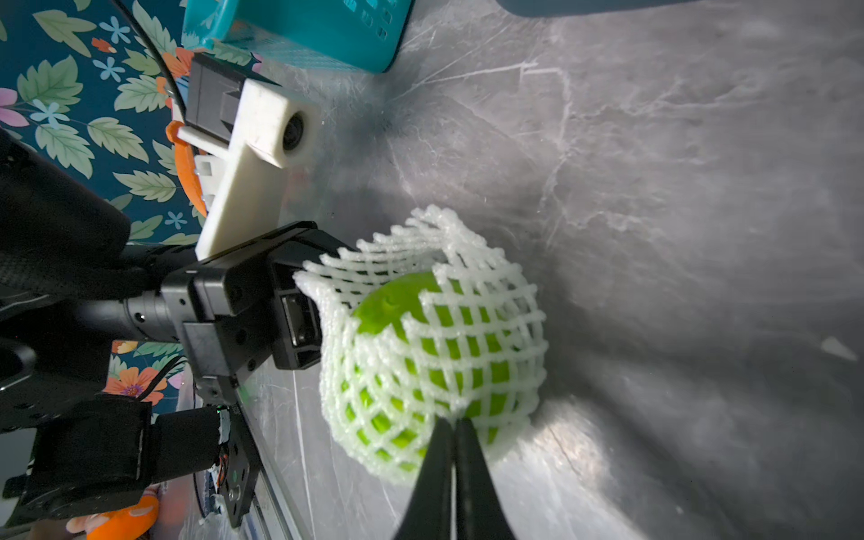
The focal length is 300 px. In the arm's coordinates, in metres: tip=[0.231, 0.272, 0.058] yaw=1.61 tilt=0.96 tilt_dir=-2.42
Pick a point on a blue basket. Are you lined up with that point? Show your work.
Blue basket: at (313, 34)
Where the gripper would land if it went straight down: (527, 408)
Offset right in the image ≈ -0.097 m
Offset up in the image ≈ 0.200 m
Image right, in the arm's axes = (cos(yaw), sin(yaw)) = (cos(1.61), sin(1.61)) = (-0.039, 0.999)
Image up, in the arm's axes = (-sin(yaw), cos(yaw)) = (-0.999, -0.039)
Move = offset right × image right + offset up × image up = -0.097 × (-0.039, 0.999) + 0.200 × (-0.999, -0.039) = (-0.196, -0.105) m
Target = tip + move = (0.231, 0.272) + (-0.196, -0.105) = (0.035, 0.167) m
Length of the move = √((-0.196)² + (-0.105)²) = 0.222 m
Lined up (within 0.02 m)? 0.222 ≥ 0.02, so no
